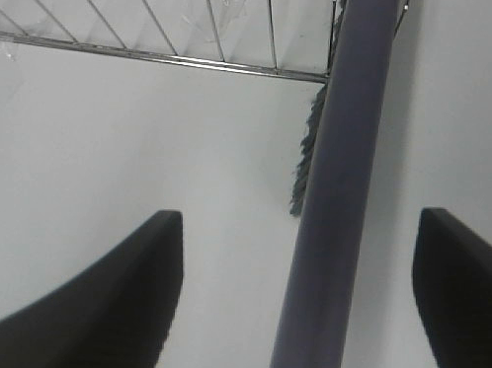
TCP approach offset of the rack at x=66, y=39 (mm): 286
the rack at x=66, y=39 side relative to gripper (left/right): left
